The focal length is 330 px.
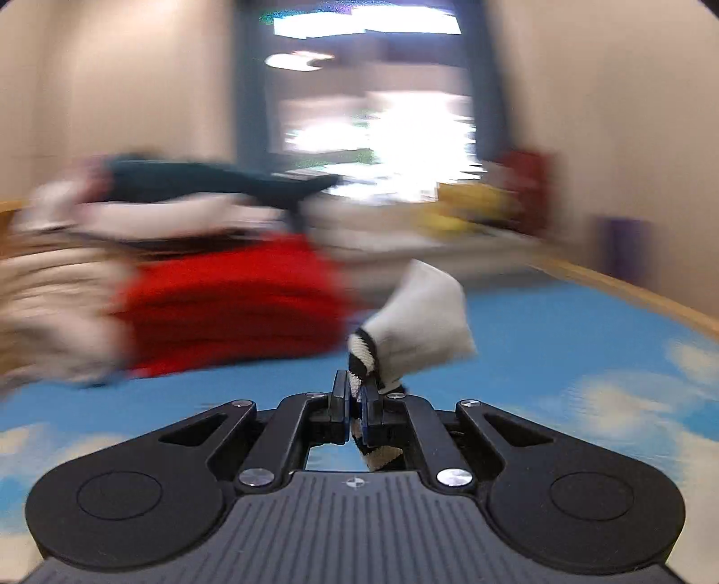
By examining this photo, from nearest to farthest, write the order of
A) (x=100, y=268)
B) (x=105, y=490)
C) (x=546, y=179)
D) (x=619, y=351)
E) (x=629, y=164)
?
1. (x=105, y=490)
2. (x=619, y=351)
3. (x=100, y=268)
4. (x=629, y=164)
5. (x=546, y=179)

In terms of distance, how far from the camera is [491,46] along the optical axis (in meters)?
1.36

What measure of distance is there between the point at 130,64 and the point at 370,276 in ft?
4.83

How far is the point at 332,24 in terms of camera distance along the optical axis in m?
1.63

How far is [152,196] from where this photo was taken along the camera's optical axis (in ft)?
2.67

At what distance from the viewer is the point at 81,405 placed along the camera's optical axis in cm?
58.9

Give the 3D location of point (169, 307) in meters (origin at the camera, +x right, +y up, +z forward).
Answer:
(-0.417, -0.019, 0.668)

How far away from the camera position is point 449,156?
1901mm

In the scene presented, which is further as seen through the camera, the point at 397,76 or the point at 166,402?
the point at 397,76

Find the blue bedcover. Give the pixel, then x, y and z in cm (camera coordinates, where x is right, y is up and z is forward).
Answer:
[562,342], at (44.7, -9.2, 62.8)

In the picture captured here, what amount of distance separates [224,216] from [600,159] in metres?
1.37

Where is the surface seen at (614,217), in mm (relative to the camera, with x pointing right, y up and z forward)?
(1021, 327, 1015)

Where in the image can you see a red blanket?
(234, 305)

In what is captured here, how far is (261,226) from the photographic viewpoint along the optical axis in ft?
2.61

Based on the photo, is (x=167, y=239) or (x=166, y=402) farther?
(x=167, y=239)

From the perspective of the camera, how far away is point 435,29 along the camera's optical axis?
1619 mm

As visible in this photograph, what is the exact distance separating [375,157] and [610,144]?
4.404 ft

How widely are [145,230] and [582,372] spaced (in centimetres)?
104.0

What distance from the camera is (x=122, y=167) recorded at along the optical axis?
31.58 inches

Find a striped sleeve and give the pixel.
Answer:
[361, 354]
